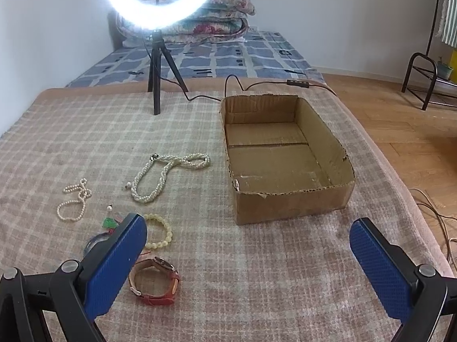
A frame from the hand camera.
Assuming the red-strapped watch seen at 158,263 and the tripod seen at 158,47 were identical in real size, which would cover fewer pixels, the red-strapped watch seen at 158,263 or the tripod seen at 158,47?
=> The tripod.
Which is safer from a crop that removes the top part of the photo, the red-strapped watch seen at 158,263 or the tripod seen at 158,47?
=> The red-strapped watch.
Pulled directly away from the camera, would the tripod seen at 158,47 lead the way ahead of the red-strapped watch seen at 158,263?
=> Yes.
